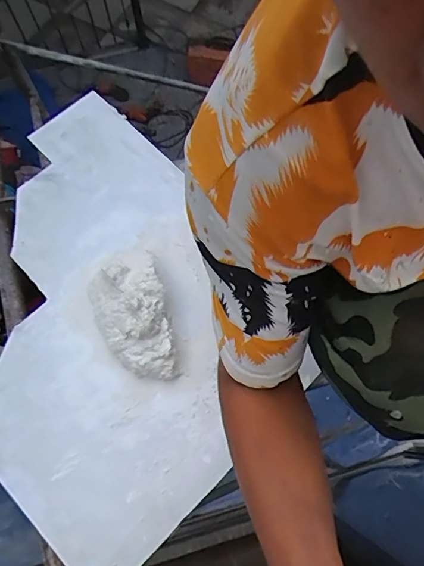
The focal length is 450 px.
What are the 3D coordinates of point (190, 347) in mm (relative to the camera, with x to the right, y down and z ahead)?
(-31, 92, 647)

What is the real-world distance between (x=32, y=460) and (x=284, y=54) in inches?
23.02

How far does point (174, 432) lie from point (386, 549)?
2318 mm

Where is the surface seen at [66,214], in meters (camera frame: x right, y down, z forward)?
(-0.232, -0.110, 0.722)

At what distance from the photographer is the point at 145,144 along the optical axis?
769 millimetres

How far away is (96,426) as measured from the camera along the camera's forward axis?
613 mm

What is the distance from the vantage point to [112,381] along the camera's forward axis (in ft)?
2.060

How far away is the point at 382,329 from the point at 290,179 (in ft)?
0.381

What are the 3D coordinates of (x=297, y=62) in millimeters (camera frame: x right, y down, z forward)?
(38, -97, 199)

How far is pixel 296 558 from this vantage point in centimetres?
32.3

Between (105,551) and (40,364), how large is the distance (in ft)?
0.841

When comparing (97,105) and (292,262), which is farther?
(97,105)

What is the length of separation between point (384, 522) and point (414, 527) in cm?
15.2

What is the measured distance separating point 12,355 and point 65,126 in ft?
1.315

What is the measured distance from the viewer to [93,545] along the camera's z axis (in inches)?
22.24

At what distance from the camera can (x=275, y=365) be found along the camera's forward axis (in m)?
0.370

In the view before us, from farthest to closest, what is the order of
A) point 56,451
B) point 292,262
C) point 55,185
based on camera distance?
point 55,185, point 56,451, point 292,262

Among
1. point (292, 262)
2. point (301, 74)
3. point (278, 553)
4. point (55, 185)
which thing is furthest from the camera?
point (55, 185)

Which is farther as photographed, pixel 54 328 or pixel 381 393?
pixel 54 328

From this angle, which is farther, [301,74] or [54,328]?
[54,328]

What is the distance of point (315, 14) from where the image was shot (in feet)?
0.620

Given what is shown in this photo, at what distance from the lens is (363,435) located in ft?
8.039

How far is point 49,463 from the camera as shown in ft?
1.953
